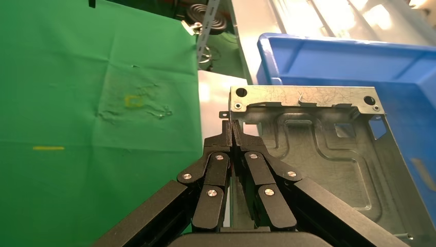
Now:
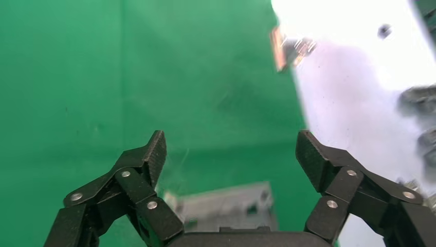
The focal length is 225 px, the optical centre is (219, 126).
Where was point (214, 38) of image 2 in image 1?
[135, 188]
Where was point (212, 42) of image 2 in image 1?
[133, 191]
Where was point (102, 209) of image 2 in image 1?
on the gripper
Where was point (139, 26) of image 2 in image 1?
[78, 179]
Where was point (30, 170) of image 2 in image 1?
out of view
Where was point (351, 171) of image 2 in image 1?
on the gripper
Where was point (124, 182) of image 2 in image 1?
on the gripper
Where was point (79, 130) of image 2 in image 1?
out of view
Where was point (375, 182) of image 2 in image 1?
on the gripper
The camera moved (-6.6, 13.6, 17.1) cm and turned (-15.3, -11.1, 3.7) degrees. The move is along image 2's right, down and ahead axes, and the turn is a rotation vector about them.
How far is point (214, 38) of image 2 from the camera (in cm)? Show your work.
Same point in image 1: (135, 188)
Lens distortion: small
Without the rotation = (135, 188) rotated by (15.3, 11.1, -3.7) degrees = (186, 128)
Shift in y = 128 - 38 = 90 px
Pixels from centre = 128 - 126 = 2 px
Depth = (focal length * move down - pixels from centre * move ahead) / shift = (225 * 13.6 - 2 * 17.1) / 90 = (3060 - 34.2) / 90 = 3025.8 / 90 = 33.6 cm
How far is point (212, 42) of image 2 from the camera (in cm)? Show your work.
Same point in image 1: (133, 191)
Lens distortion: small
Without the rotation = (133, 191) rotated by (15.3, 11.1, -3.7) degrees = (185, 131)
Shift in y = 131 - 42 = 89 px
Pixels from centre = 131 - 126 = 5 px
Depth = (focal length * move down - pixels from centre * move ahead) / shift = (225 * 13.6 - 5 * 17.1) / 89 = (3060 - 85.5) / 89 = 2974.5 / 89 = 33.4 cm
